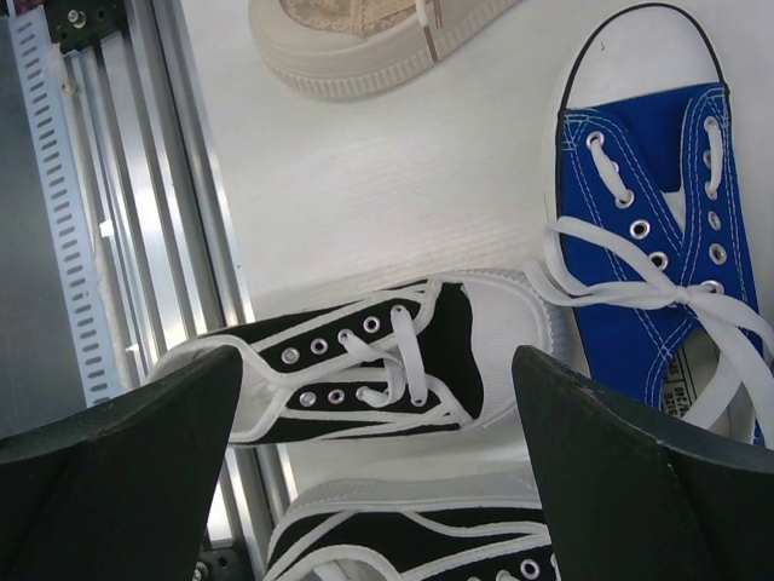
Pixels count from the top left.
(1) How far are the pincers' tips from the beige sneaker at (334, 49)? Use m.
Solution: 0.209
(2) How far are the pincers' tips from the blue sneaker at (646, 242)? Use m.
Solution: 0.150
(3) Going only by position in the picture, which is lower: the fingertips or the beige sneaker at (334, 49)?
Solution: the fingertips
